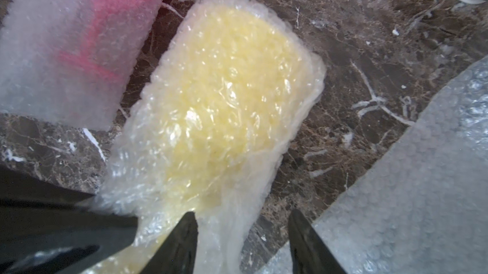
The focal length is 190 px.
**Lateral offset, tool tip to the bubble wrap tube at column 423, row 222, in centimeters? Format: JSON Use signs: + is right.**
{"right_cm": 15.7}

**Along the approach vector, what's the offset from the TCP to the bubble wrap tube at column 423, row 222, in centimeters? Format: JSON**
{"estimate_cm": 4.8}

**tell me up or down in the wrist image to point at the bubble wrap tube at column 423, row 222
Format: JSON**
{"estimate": "down"}

